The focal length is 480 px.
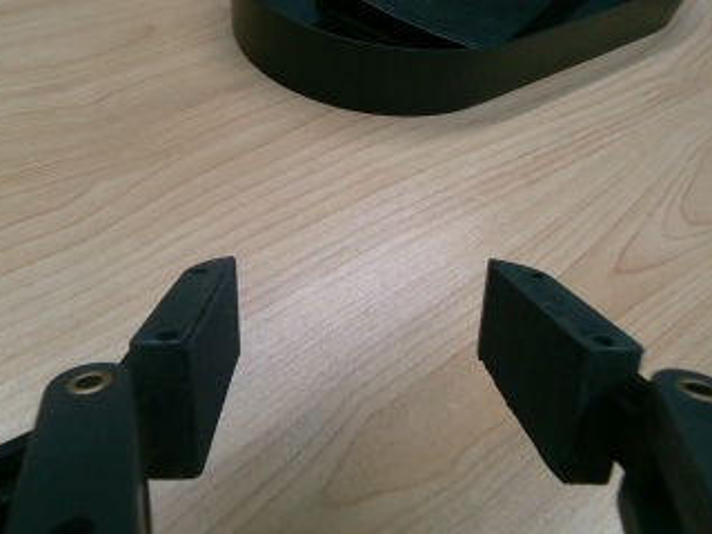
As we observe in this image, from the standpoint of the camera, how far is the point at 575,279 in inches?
6.77

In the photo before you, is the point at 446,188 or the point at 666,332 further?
the point at 446,188

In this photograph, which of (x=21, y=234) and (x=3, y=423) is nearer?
(x=3, y=423)

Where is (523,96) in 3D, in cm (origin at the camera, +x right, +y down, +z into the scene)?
(7.9, -8.1, 23.6)

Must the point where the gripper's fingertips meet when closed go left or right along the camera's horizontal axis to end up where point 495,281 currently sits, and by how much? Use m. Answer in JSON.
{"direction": "right", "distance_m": 0.028}

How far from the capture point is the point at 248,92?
0.21 m

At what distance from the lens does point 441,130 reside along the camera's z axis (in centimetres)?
21.2

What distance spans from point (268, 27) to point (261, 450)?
16.8 cm

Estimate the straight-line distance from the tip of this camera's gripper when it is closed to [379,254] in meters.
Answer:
0.05

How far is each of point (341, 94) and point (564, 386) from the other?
163 millimetres

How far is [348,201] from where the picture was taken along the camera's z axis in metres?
0.18

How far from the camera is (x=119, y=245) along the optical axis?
151mm

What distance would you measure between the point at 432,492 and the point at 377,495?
14mm

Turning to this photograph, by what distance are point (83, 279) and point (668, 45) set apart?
0.33 metres

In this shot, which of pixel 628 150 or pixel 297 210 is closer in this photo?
pixel 297 210

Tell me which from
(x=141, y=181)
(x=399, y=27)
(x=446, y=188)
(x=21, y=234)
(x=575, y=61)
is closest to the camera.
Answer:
(x=21, y=234)

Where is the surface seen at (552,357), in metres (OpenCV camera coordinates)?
(0.031, 0.014, 0.079)

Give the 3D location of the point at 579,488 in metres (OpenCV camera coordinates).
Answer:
(0.057, 0.057, 0.129)

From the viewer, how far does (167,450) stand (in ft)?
0.23

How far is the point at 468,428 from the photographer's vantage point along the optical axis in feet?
0.44

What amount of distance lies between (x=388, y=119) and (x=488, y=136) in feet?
0.14

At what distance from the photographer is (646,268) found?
18.0 centimetres

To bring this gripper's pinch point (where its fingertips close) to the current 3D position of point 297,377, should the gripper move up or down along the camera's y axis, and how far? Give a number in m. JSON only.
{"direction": "down", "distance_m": 0.023}

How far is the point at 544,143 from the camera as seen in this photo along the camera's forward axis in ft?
0.71

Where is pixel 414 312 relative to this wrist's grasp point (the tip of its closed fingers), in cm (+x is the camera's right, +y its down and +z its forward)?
(1.9, 0.7, 4.0)

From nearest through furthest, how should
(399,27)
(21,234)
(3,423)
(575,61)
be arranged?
(3,423) → (21,234) → (399,27) → (575,61)

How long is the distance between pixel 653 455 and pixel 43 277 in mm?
155
